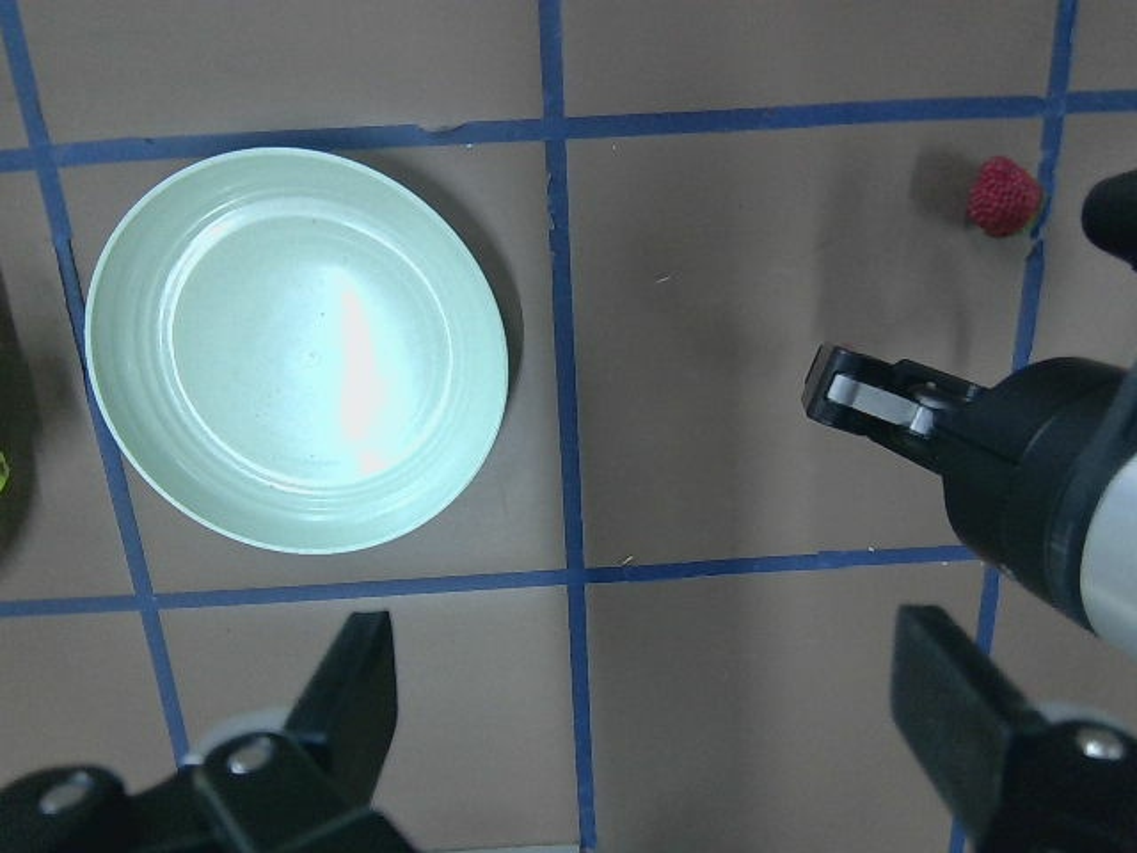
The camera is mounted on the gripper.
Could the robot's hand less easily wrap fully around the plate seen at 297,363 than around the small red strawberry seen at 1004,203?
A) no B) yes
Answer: B
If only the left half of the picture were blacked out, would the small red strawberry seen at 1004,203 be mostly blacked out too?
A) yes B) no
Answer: B
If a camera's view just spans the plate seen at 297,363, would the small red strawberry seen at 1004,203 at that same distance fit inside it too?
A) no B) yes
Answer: B
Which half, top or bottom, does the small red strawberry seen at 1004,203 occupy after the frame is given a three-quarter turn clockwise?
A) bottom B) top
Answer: B
